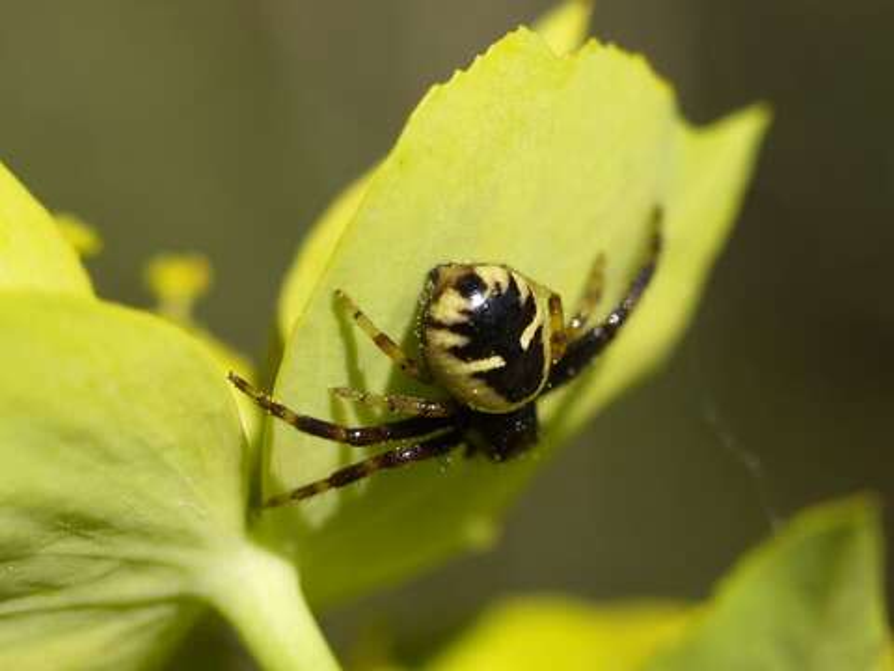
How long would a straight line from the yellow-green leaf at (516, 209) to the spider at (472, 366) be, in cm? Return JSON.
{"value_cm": 0.7}
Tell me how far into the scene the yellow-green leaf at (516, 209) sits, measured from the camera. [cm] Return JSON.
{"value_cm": 7.7}
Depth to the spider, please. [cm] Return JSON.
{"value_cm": 8.3}
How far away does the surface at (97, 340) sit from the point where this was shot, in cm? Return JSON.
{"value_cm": 7.0}
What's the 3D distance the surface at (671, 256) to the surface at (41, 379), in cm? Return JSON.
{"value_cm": 2.6}
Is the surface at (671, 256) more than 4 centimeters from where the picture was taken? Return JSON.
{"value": true}
